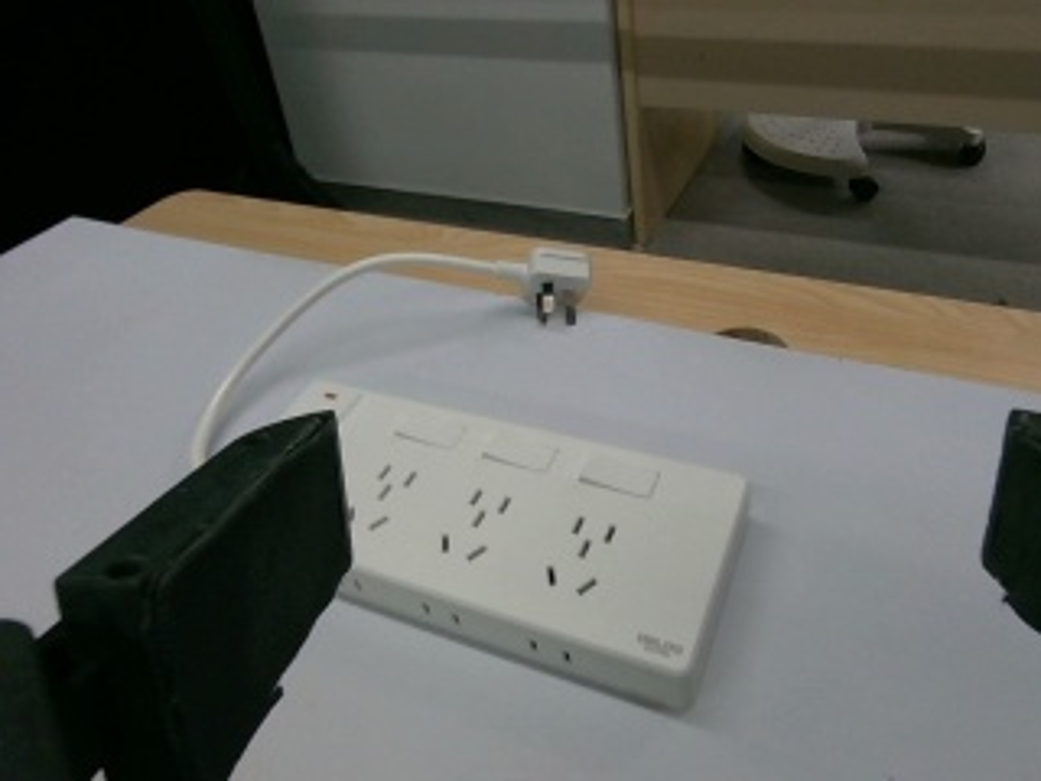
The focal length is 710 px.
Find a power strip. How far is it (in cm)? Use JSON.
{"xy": [544, 545], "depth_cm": 25.9}
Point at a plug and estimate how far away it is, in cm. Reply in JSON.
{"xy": [561, 268], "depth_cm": 39.1}
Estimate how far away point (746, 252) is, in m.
1.603
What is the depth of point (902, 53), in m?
1.250
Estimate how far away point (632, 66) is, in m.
1.417
